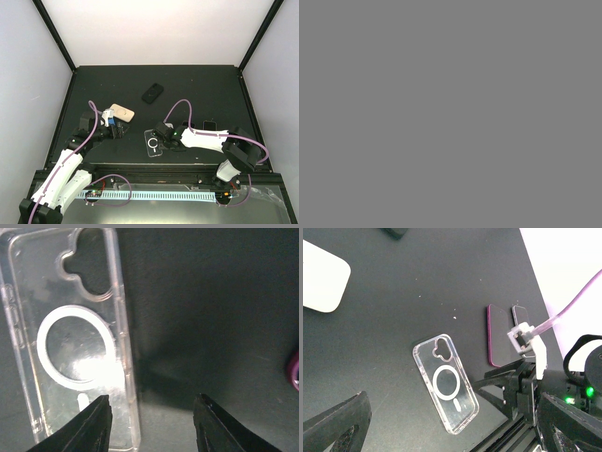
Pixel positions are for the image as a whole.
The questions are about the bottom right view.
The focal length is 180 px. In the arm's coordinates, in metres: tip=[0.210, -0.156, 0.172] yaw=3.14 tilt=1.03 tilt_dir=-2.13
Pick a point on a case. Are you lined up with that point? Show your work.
Case: pixel (445, 382)
Where the gripper would land if it went straight down: (361, 407)
Offset right in the picture ≈ 0.123 m
Offset up in the picture ≈ 0.043 m
Picture right, in the arm's axes = (cos(yaw), sin(yaw)) = (cos(3.14), sin(3.14)) = (-1.000, 0.002)
Picture up, in the arm's axes = (-sin(yaw), cos(yaw)) = (-0.002, -1.000)
Move = offset right × picture right + offset up × picture up = 0.123 × (-1.000, 0.002) + 0.043 × (-0.002, -1.000) = (-0.123, -0.043) m
Goal = tip + move = (0.210, -0.156) + (-0.123, -0.043) = (0.087, -0.199) m
Distance to move = √((-0.123)² + (-0.043)²) = 0.130 m
Lined up (within 0.02 m)? 0.130 ≥ 0.02, so no
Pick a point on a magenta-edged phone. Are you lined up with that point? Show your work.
Magenta-edged phone: pixel (498, 341)
Where the gripper would land if it went straight down: (361, 407)
Offset right in the picture ≈ 0.273 m
Offset up in the picture ≈ 0.151 m
Picture right, in the arm's axes = (cos(yaw), sin(yaw)) = (cos(3.14), sin(3.14)) = (-1.000, 0.002)
Picture up, in the arm's axes = (-sin(yaw), cos(yaw)) = (-0.002, -1.000)
Move = offset right × picture right + offset up × picture up = 0.273 × (-1.000, 0.002) + 0.151 × (-0.002, -1.000) = (-0.273, -0.150) m
Goal = tip + move = (0.210, -0.156) + (-0.273, -0.150) = (-0.063, -0.306) m
Distance to move = √((-0.273)² + (-0.150)²) = 0.311 m
Lined up (within 0.02 m)? 0.311 ≥ 0.02, so no
